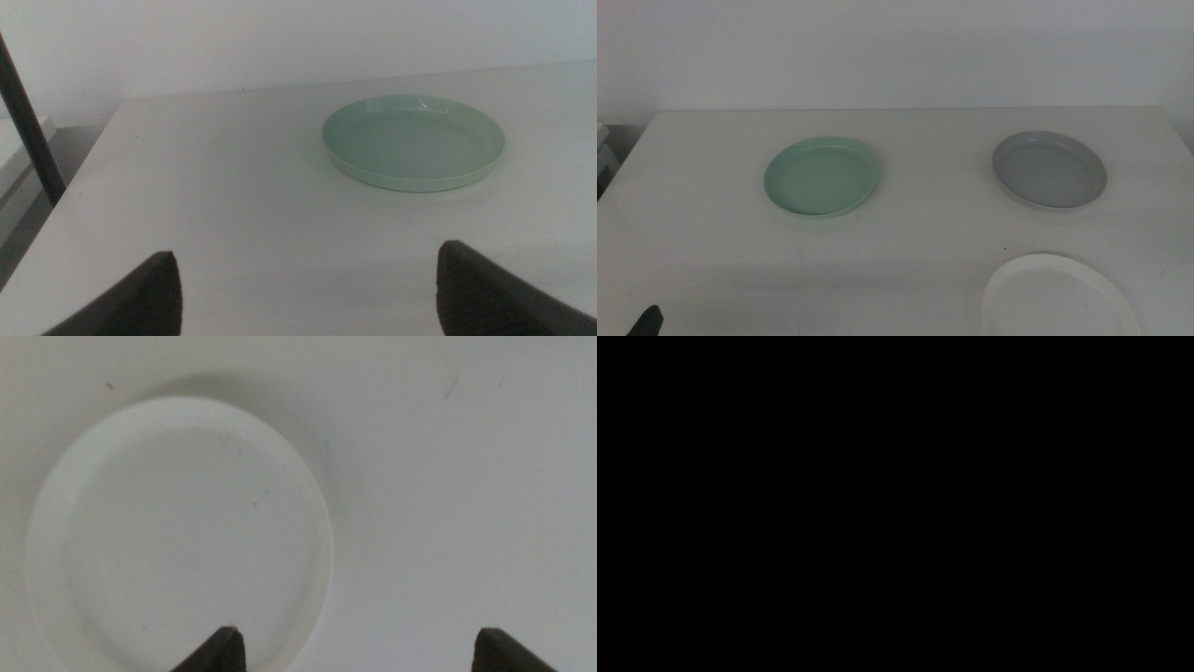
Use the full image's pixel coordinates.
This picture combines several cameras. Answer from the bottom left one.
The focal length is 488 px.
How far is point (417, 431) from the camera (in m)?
0.277
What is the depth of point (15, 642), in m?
0.309
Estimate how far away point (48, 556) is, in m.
0.308
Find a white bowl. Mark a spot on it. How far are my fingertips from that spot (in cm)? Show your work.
Where the fingertips would meet: pixel (354, 665), depth ≈ 11.9 cm
White bowl: pixel (180, 542), depth ≈ 29.4 cm
Forward = object depth - fingertip depth = 29.4 - 11.9 = 17.5 cm
Right of the fingertips ≈ -9.3 cm
Down from the fingertips ≈ -2.7 cm
Total distance = sqrt(forward^2 + right^2 + down^2) = sqrt(17.5^2 + (-9.3)^2 + (-2.7)^2) = 20.0 cm
